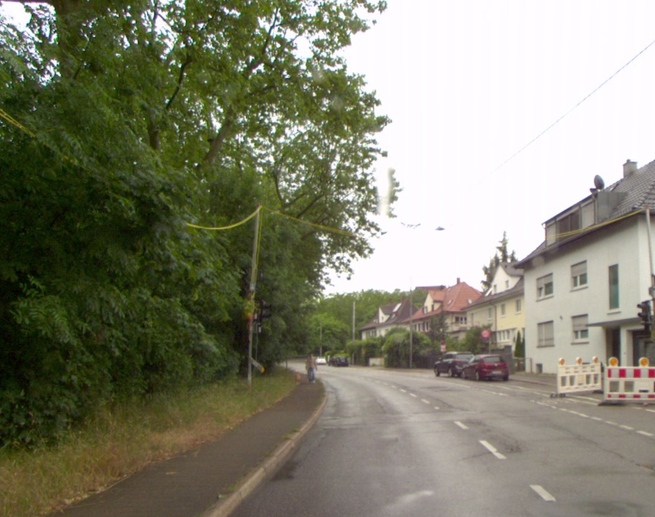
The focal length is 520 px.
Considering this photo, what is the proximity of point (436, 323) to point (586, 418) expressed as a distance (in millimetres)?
51673

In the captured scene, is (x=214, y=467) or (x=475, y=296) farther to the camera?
(x=475, y=296)

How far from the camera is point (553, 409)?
13151 millimetres

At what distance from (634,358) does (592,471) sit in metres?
18.0

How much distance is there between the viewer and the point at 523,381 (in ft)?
82.7

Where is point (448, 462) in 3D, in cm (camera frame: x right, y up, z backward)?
(184, -306, -739)

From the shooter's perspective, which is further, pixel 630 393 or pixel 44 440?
pixel 630 393

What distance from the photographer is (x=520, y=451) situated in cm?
798

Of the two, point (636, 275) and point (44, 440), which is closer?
point (44, 440)

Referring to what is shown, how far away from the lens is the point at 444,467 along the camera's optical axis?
7.05 metres

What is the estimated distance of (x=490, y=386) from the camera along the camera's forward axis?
22.5m

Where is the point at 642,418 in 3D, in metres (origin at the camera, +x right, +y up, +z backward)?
(7.33, -3.62, -10.78)

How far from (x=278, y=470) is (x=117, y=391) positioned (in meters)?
4.08

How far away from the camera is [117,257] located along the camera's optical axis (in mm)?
6663

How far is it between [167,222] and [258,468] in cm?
347

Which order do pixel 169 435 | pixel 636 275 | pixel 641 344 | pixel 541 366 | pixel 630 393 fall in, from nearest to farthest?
pixel 169 435 < pixel 630 393 < pixel 641 344 < pixel 636 275 < pixel 541 366

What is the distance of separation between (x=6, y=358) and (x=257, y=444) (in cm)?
380

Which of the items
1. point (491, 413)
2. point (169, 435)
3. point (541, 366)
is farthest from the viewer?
point (541, 366)

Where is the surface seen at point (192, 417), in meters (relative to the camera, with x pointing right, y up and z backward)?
(-2.44, -2.96, -9.85)

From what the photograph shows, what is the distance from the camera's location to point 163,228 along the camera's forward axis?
6.27 metres

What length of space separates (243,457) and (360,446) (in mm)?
2238

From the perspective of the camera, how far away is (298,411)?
1422 centimetres

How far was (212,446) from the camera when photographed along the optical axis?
881 cm
